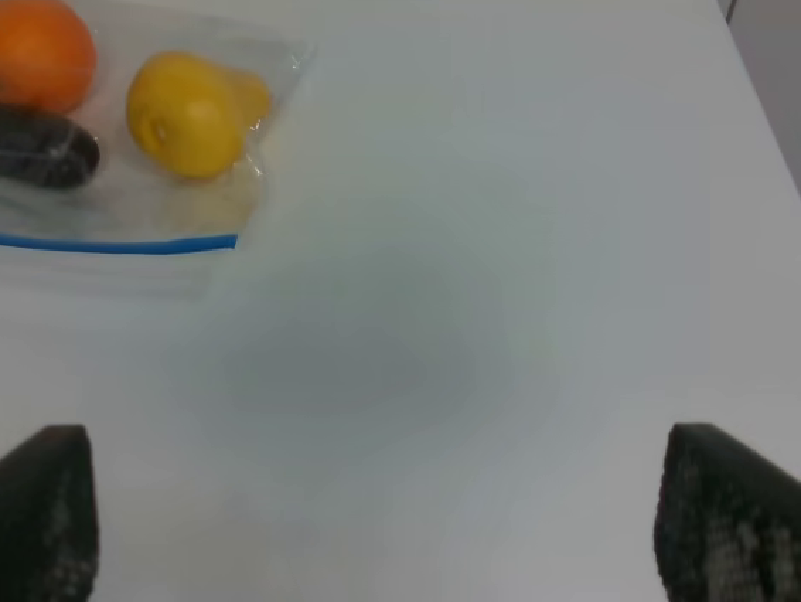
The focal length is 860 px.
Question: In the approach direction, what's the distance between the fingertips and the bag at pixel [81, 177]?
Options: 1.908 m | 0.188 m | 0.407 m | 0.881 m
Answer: 0.407 m

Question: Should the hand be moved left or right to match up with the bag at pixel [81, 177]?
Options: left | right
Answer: left

